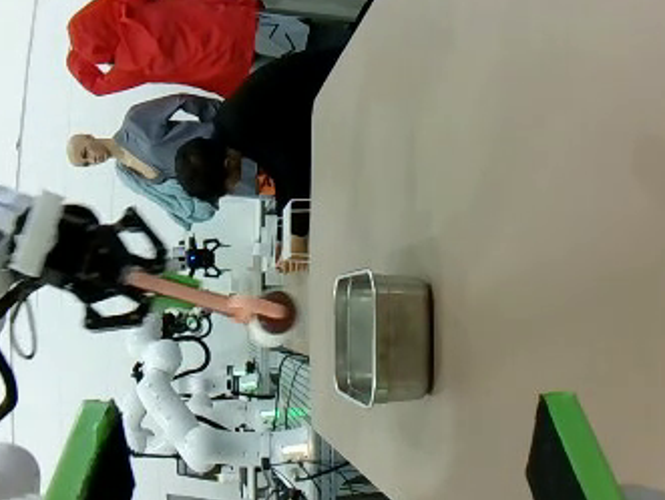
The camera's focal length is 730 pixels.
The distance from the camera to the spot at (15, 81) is 451 cm.
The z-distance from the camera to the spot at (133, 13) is 317 cm.
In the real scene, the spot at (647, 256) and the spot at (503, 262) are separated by 17 cm, point to point.
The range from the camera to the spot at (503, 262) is 51 cm.
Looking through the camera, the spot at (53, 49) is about 457 cm away.
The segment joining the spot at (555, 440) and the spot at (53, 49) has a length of 504 cm.
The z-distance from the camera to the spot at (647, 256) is 34 cm.
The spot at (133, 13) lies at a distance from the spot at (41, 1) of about 184 cm.
